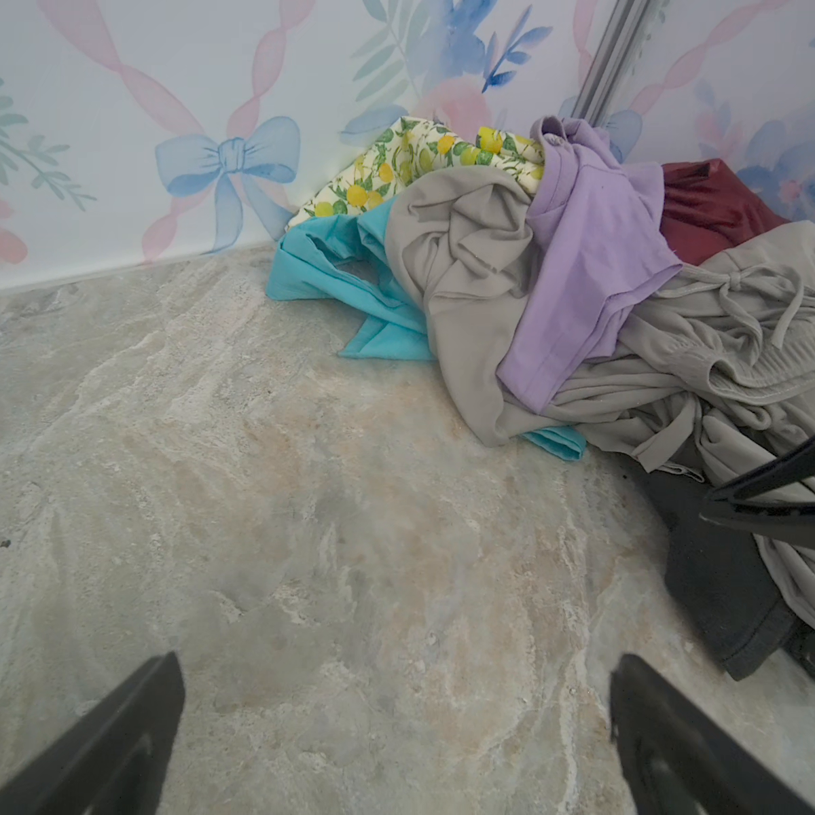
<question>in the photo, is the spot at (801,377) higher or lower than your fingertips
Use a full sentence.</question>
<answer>In the photo, the spot at (801,377) appears higher than the fingertips.</answer>
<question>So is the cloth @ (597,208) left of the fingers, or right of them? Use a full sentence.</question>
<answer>To center on the cloth @ (597,208), the arm must translate right.</answer>
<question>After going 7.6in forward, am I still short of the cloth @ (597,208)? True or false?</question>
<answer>True.</answer>
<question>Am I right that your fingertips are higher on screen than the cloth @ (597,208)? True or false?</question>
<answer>False.</answer>
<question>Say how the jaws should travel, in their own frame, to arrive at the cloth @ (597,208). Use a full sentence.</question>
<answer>In the end effector's frame, the offset from the fingertips to the cloth @ (597,208) is 7.3in right, 2.4in up and 14.8in forward.</answer>
